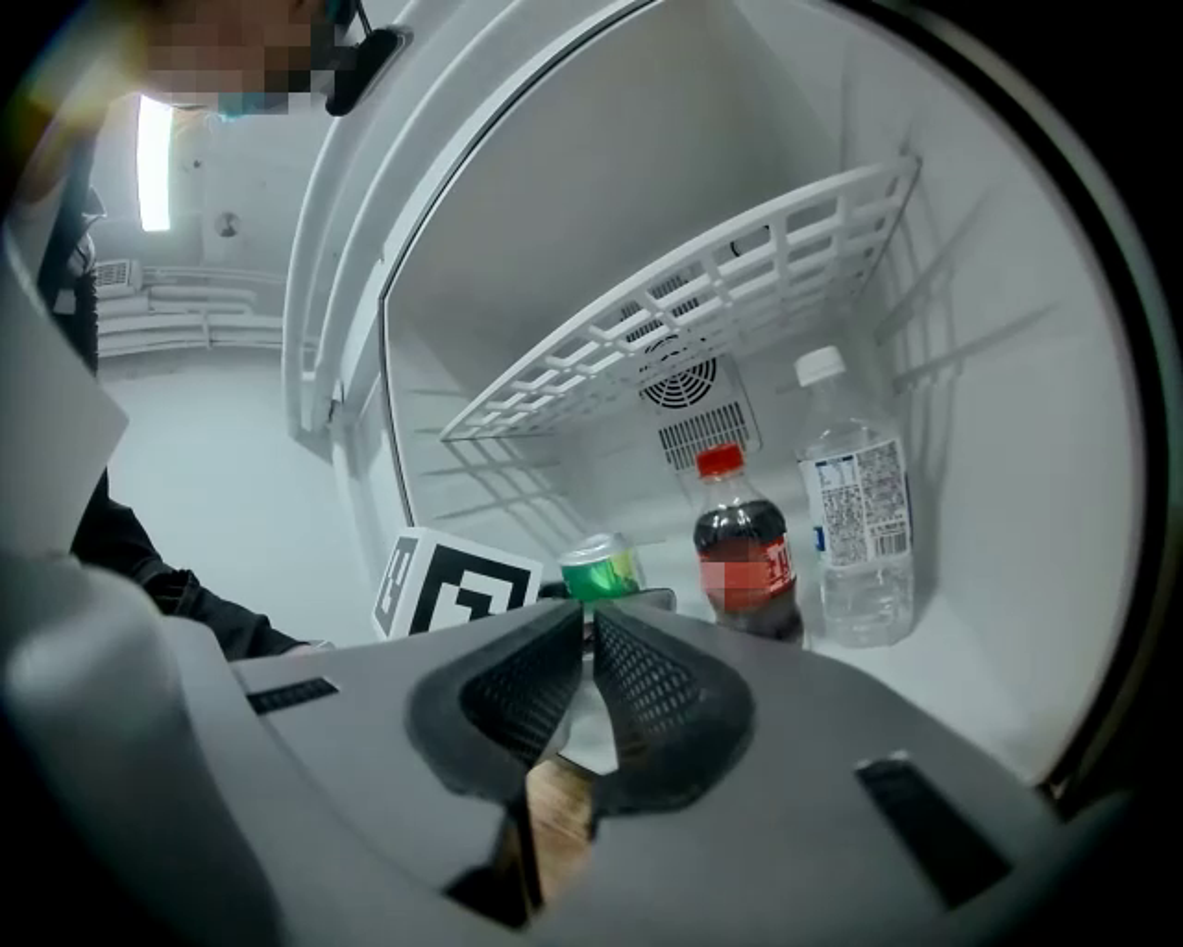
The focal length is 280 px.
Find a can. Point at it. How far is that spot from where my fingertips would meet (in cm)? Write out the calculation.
Where the fingertips would meet: at (576, 598), depth ≈ 10.7 cm
Can: at (596, 566), depth ≈ 20.3 cm
Ahead = object depth - fingertip depth = 20.3 - 10.7 = 9.6 cm
Right of the fingertips ≈ 0.9 cm
Down from the fingertips ≈ 2.2 cm
Straight-line distance = √(ahead² + right² + down²) = √(9.6² + 0.9² + 2.2²) = 9.9 cm
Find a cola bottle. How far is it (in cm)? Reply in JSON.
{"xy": [747, 555], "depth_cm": 14.5}
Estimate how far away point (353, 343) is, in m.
1.114
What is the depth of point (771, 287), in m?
0.130
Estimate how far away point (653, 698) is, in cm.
6.7
